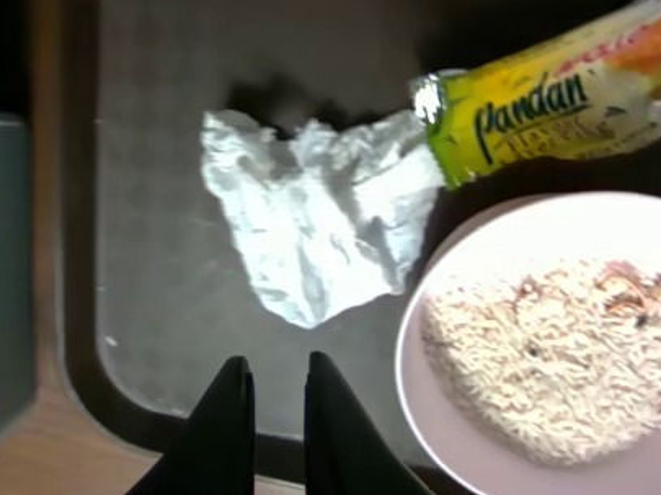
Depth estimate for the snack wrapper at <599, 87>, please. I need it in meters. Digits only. 0.180
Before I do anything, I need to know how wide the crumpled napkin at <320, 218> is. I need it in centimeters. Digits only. 8.0
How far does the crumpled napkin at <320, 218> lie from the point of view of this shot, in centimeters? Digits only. 19.8
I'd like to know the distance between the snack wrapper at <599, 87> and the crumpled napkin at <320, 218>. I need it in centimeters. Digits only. 10.6
